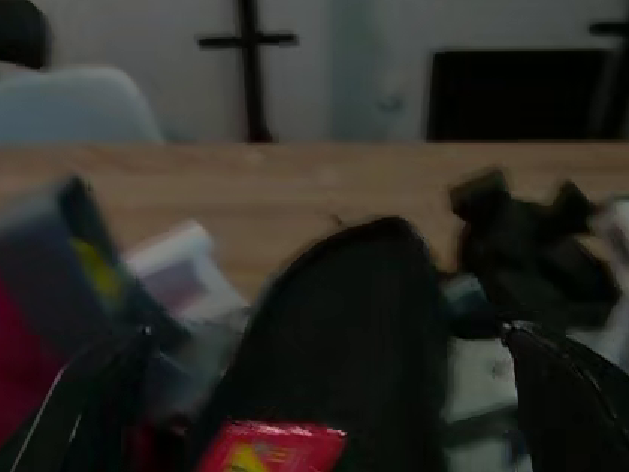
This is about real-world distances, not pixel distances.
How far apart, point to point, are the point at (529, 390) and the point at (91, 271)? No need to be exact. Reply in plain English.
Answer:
They're about 12 centimeters apart.
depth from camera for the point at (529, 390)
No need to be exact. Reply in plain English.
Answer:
I'd estimate 10 centimeters.
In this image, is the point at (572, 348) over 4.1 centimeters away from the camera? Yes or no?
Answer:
Yes
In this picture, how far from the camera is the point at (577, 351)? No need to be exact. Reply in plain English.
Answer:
Its depth is about 9 centimeters.
